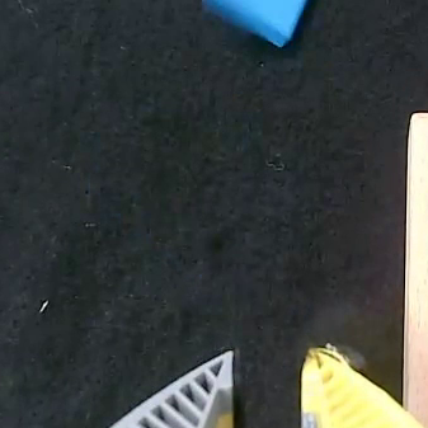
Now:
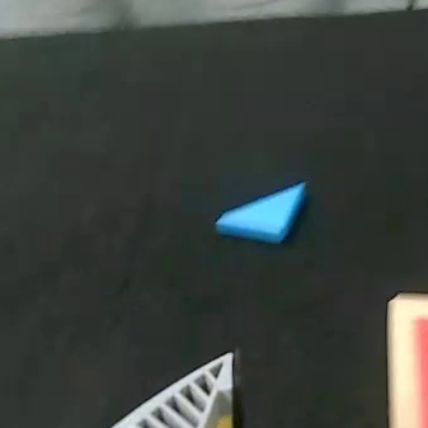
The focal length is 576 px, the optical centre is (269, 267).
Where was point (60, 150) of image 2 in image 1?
out of view
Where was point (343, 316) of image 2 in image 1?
[351, 141]
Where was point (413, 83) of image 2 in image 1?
out of view
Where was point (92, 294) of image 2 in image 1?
[40, 116]
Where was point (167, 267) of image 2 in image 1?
[132, 83]
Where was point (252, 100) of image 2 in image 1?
out of view
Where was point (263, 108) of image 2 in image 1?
out of view
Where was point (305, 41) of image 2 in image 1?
out of view
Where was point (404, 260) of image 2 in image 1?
out of view
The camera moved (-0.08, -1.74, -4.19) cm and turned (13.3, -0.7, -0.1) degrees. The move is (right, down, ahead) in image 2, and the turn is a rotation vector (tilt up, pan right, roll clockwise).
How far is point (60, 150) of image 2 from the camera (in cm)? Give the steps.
Same point in image 1: out of view, so can't triangulate
Estimated depth: about 33.7 cm
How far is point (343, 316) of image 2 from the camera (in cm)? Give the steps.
Same point in image 1: (351, 141)
Lens distortion: small
Corrected for the turn = (351, 141) rotated by (-13.3, 0.7, 0.1) degrees = (356, 277)
Shift in y = 277 - 316 = -39 px
Pixels from centre = 277 - 267 = 10 px
Depth = (focal length * move down - pixels from centre * move ahead) / shift = (576 * (-1.74) - 10 * (-4.19)) / (-39) = (-1002.24 - (-41.9)) / (-39) = -960.34 / (-39) = 24.6 cm
